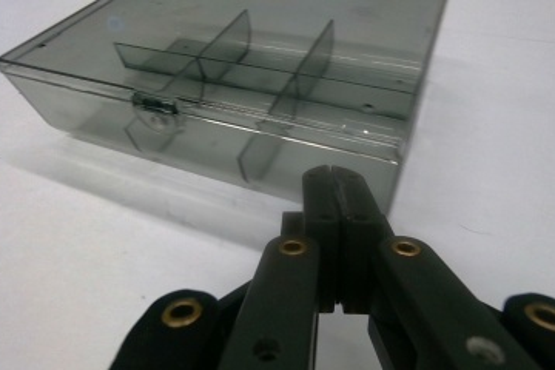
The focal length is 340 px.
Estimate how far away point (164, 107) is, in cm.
12.8
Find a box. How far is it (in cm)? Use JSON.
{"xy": [255, 90], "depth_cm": 20.6}
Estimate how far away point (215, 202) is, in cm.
15.6
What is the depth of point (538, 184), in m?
0.153
